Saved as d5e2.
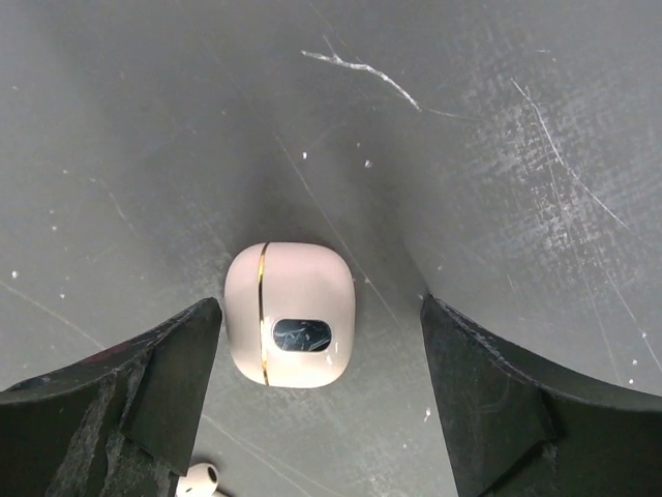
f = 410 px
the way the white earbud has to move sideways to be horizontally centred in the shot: right.
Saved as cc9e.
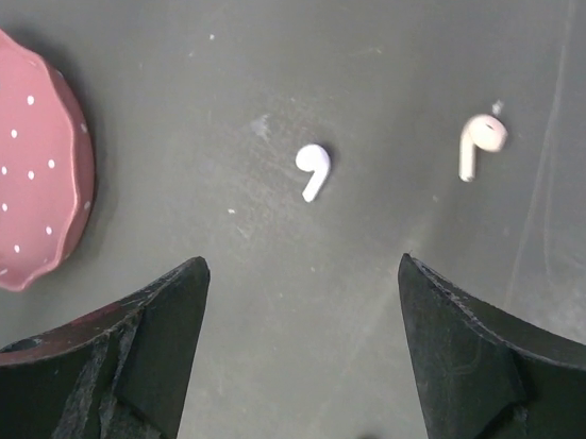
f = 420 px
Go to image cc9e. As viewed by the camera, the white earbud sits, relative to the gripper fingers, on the right.
